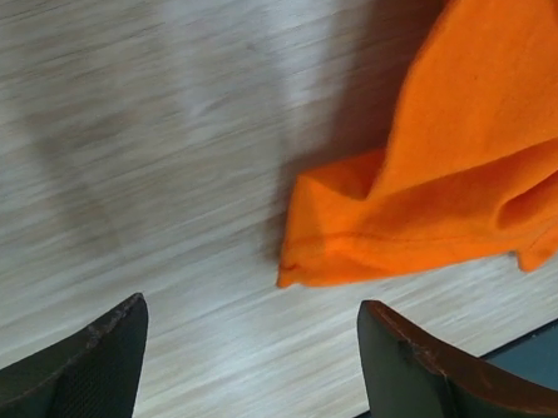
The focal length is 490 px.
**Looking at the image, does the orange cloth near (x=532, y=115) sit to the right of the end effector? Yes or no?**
Yes.

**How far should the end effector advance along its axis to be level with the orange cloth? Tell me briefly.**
0.036 metres or so.

